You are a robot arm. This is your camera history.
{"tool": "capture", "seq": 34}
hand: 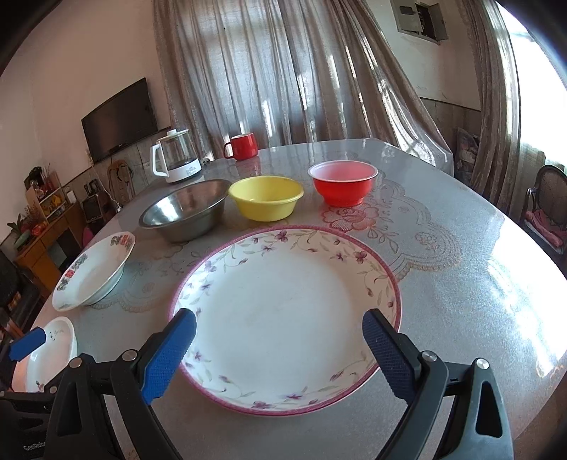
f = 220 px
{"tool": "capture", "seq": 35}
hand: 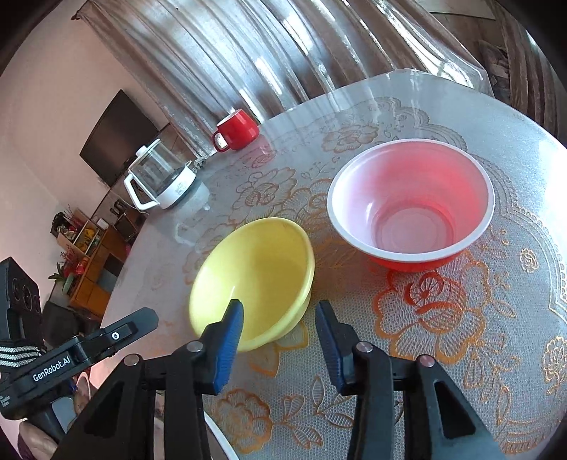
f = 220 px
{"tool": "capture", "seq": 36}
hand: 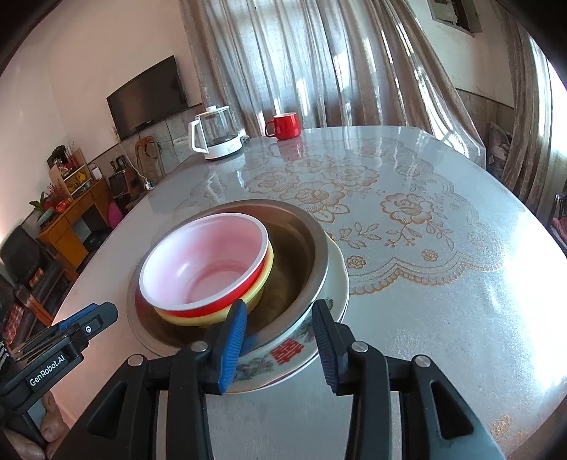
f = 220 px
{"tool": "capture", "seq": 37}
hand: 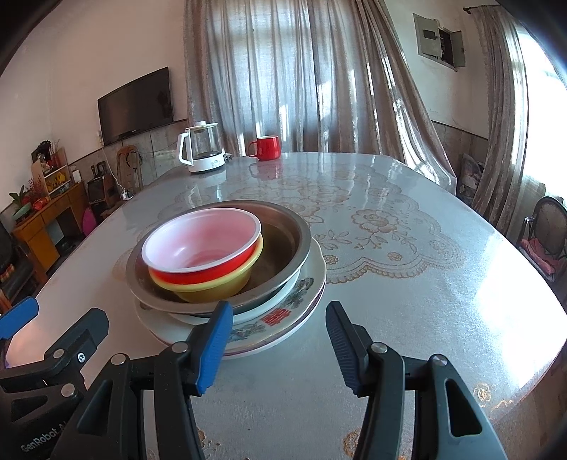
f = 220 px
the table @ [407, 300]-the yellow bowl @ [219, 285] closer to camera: the yellow bowl
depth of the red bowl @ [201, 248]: 233 millimetres
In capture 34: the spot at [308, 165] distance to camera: 539 millimetres
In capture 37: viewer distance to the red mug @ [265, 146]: 716 millimetres
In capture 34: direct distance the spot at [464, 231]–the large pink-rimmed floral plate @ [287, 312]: 289 millimetres
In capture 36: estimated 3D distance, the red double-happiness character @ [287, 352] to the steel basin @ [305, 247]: 82 millimetres
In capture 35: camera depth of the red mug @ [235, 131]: 470 millimetres
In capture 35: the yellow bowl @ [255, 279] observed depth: 197 millimetres
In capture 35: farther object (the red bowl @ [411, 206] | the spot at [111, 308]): the spot at [111, 308]
